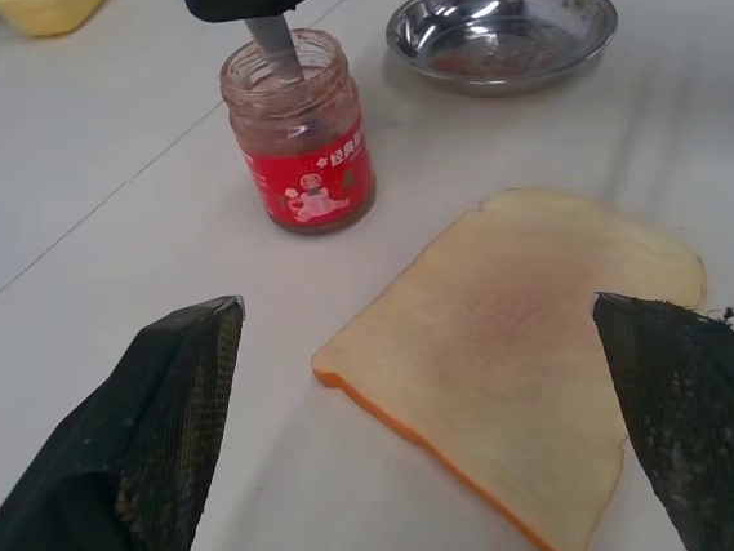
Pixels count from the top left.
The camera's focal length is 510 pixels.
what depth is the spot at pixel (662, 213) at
I'd estimate 9.2 inches.
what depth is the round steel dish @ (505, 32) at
I'd estimate 13.5 inches.
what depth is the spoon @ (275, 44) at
I'd estimate 8.2 inches.
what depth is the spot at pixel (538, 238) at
I'd estimate 8.9 inches.
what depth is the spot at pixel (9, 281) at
I'd estimate 10.9 inches.
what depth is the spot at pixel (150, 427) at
I'd estimate 2.5 inches.
